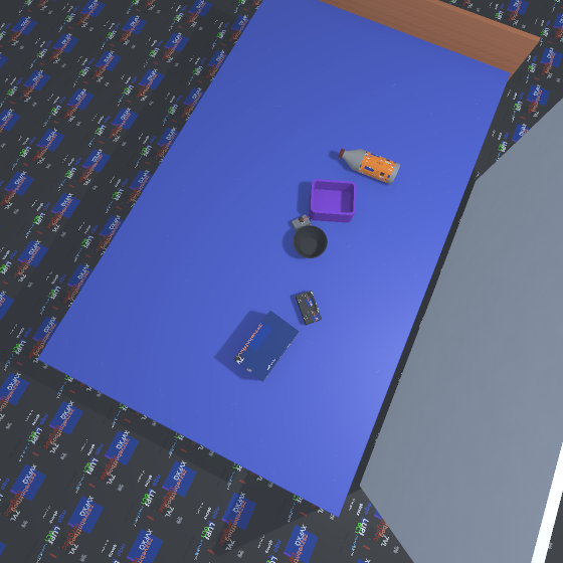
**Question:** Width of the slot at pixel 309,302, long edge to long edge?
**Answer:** ~2.4 centimetres

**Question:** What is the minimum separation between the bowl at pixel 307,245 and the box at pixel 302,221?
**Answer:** ~1.6 centimetres

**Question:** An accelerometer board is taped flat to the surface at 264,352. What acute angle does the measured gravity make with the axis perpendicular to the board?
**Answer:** ~0 deg

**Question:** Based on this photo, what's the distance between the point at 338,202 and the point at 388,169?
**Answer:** ~18.0 centimetres

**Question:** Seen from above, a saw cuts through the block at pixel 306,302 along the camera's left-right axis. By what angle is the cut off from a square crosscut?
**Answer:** ~21 deg

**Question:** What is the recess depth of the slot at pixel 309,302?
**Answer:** ~0.6 centimetres

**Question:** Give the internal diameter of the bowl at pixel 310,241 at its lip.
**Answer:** ~9.9 centimetres

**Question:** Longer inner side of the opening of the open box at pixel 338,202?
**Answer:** ~12.2 centimetres

